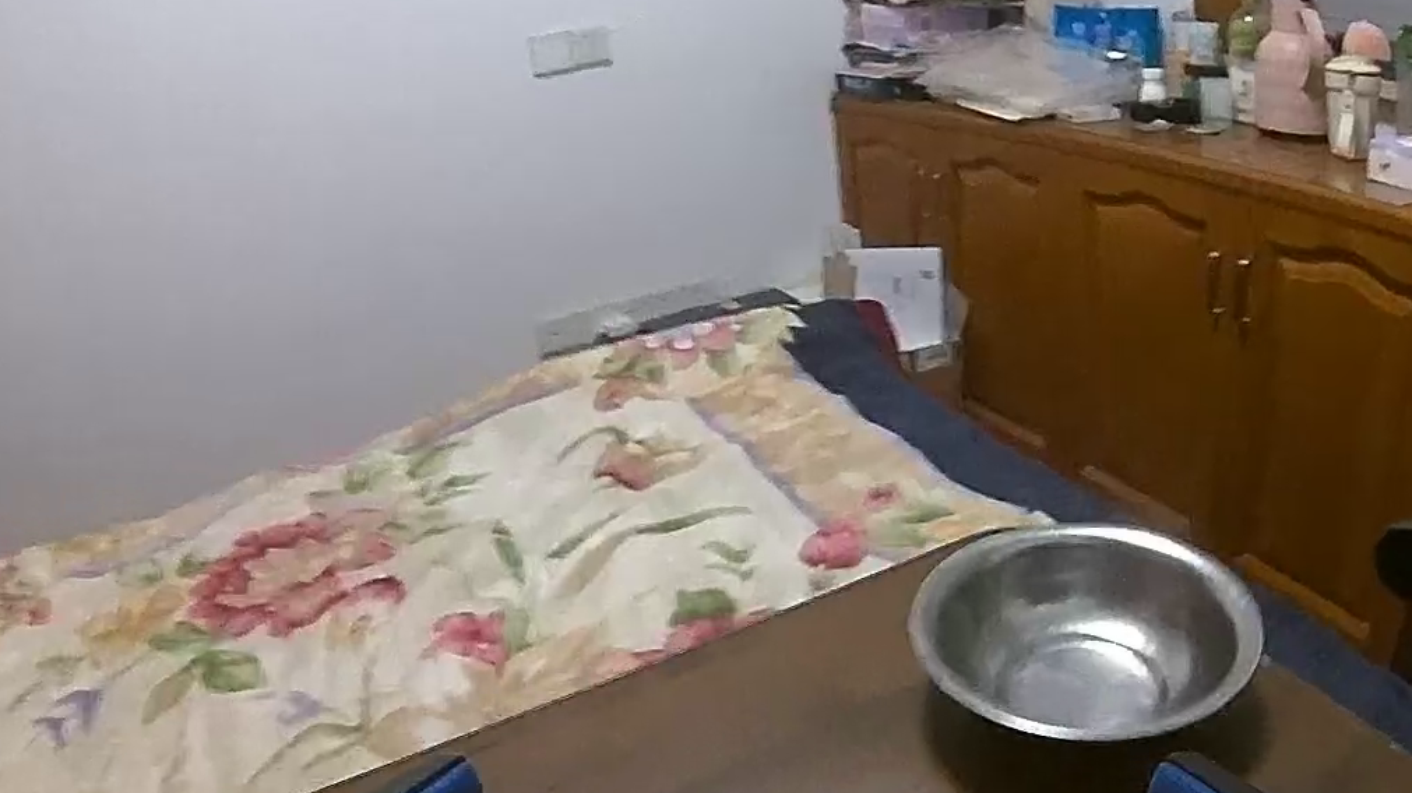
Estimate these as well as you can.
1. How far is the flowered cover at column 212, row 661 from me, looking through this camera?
The range from the camera to the flowered cover at column 212, row 661 is 915 mm.
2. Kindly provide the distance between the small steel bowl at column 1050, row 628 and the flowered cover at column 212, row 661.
The actual distance between the small steel bowl at column 1050, row 628 and the flowered cover at column 212, row 661 is close to 873 mm.
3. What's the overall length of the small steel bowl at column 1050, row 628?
Lengthwise, the small steel bowl at column 1050, row 628 comes in at around 135 mm.
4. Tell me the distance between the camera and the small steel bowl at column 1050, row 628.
The distance between the lens and the small steel bowl at column 1050, row 628 is 425 mm.
